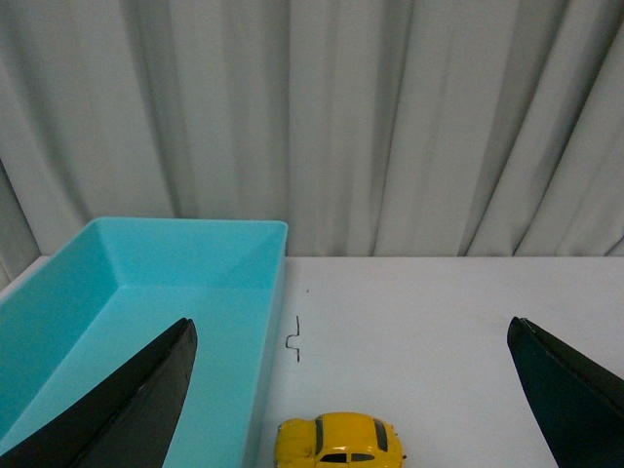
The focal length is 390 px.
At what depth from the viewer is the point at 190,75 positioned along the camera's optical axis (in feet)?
1.408

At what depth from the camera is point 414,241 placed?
1.868ft

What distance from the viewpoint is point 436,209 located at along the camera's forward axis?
0.533 metres

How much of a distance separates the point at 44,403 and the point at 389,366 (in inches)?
13.48

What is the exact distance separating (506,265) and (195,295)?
44.8 cm

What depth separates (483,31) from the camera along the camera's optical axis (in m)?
0.406

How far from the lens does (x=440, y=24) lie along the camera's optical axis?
40.0 cm

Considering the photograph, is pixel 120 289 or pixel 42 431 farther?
pixel 120 289

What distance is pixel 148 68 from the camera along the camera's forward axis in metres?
0.433

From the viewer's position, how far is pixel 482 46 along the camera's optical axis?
1.357 feet

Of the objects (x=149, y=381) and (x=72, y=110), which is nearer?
(x=149, y=381)

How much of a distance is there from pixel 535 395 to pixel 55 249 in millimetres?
649

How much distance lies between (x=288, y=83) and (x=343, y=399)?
0.349 metres

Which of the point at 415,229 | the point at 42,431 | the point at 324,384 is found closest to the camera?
the point at 42,431

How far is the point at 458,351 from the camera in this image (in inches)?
17.22

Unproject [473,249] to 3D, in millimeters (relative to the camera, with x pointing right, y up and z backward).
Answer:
(244, -14, -585)

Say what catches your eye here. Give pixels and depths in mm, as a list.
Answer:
- small dark squiggle [295,339]: 445 mm
- yellow beetle toy [339,441]: 297 mm
- turquoise bin [147,283]: 520 mm
- white table [439,312]: 490 mm

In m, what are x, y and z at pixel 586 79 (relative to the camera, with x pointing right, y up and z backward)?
(0.321, 0.187, -0.450)
